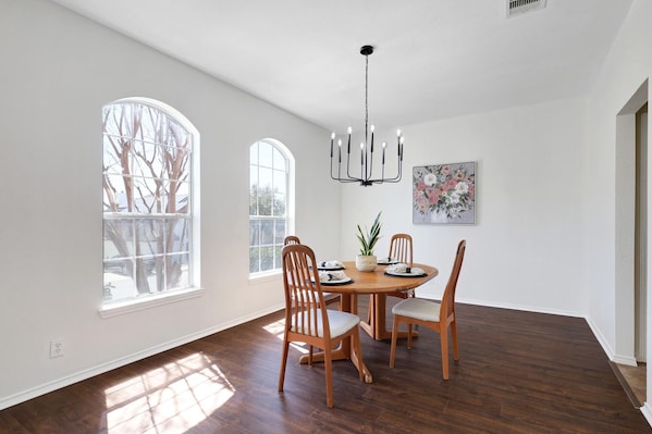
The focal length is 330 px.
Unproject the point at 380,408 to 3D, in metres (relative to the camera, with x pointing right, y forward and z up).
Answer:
(0.34, 2.07, -1.20)

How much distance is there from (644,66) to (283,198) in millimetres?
3708

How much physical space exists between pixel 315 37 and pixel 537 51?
1967 millimetres

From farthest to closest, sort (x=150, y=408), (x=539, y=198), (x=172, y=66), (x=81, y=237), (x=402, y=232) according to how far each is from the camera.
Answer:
(x=402, y=232)
(x=539, y=198)
(x=172, y=66)
(x=81, y=237)
(x=150, y=408)

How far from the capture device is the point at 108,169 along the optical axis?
2.69m

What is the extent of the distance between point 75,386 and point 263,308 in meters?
2.04

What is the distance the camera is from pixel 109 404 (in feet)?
6.93

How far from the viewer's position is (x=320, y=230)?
5249 mm

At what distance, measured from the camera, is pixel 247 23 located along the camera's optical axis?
2.51 m

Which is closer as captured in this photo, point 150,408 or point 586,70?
point 150,408

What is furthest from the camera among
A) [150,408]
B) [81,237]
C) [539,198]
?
[539,198]

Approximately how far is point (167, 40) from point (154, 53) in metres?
0.24

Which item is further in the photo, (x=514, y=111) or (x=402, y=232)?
(x=402, y=232)

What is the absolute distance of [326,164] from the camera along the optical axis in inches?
213

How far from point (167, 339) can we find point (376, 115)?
3.75 metres

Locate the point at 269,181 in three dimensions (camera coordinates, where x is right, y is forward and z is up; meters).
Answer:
(-0.74, 4.36, 0.47)

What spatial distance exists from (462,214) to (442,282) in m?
1.04

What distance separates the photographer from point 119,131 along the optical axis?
9.14ft

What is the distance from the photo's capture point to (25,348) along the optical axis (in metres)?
2.16

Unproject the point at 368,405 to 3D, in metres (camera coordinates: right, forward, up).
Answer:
(0.27, 2.10, -1.20)

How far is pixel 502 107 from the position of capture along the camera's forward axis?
4360 mm

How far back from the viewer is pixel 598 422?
1.90 meters

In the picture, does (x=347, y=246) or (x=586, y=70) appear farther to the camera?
(x=347, y=246)
